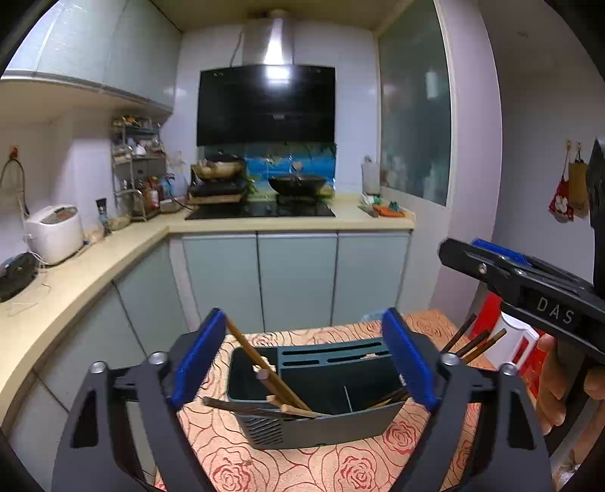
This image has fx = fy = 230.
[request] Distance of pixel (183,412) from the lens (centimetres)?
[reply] I'd estimate 28.7 centimetres.
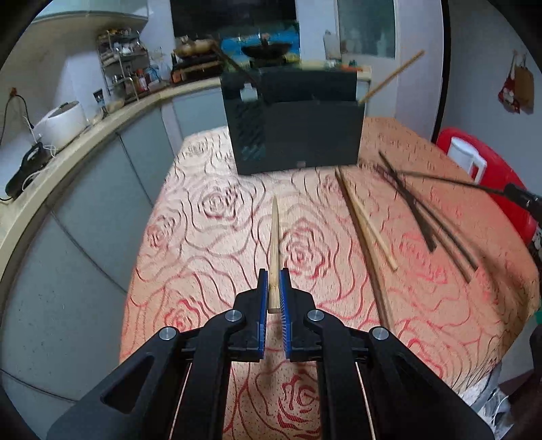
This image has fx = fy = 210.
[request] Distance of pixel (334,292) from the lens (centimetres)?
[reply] I'd estimate 18.5 centimetres.
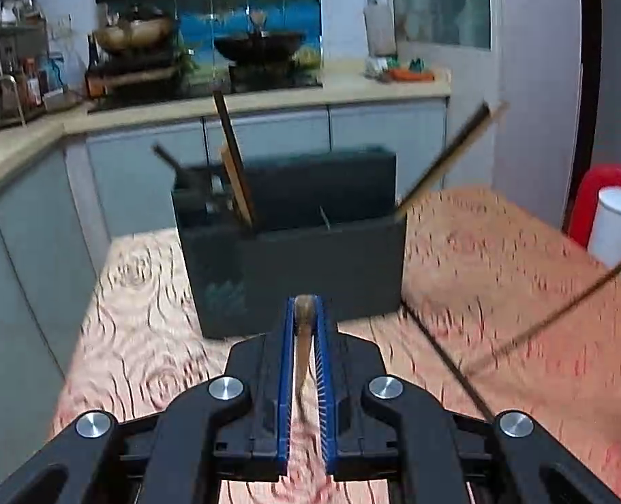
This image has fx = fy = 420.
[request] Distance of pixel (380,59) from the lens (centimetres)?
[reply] I'd estimate 151.8 centimetres.
